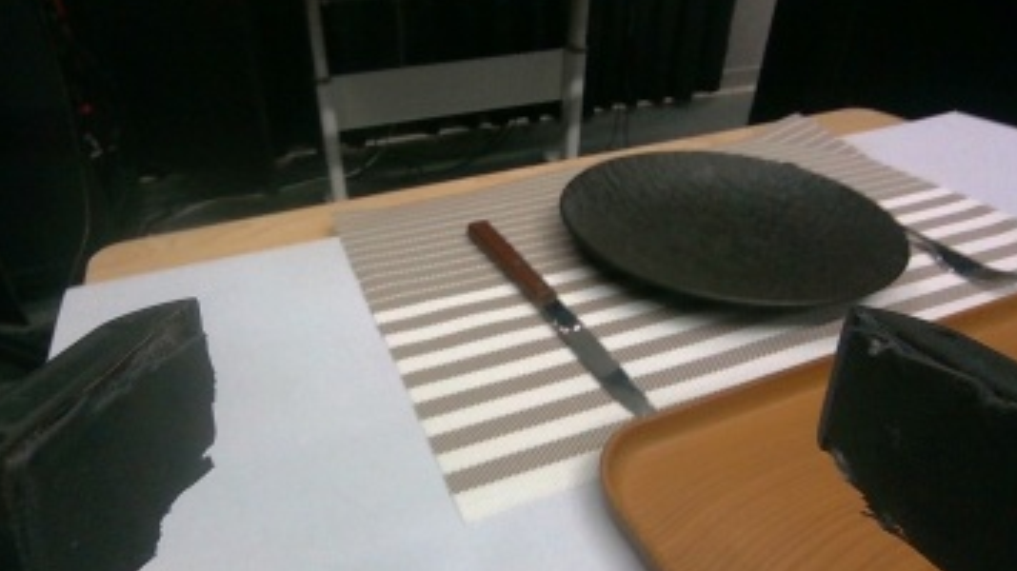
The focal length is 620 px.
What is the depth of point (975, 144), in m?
0.550
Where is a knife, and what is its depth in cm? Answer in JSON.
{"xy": [592, 355], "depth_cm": 31.9}
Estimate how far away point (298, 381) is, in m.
0.312
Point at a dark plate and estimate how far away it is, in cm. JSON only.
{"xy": [724, 226], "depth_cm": 41.3}
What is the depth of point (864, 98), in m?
1.126
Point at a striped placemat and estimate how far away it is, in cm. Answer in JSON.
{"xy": [518, 412], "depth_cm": 28.9}
